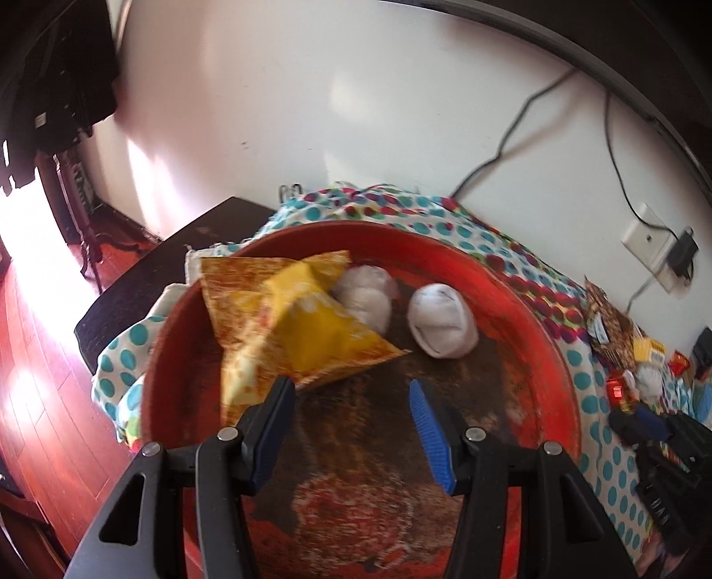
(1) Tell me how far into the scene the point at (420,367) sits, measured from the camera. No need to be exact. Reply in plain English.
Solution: The estimated depth of the point at (420,367) from the camera is 21 centimeters.
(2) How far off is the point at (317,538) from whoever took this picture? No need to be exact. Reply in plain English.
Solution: The scene depth at the point at (317,538) is 12 centimeters.
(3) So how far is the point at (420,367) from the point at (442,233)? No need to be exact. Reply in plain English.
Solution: The point at (420,367) and the point at (442,233) are 21 centimeters apart.
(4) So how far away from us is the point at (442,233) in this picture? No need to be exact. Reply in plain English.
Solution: The camera's distance to the point at (442,233) comes out to 35 centimeters.
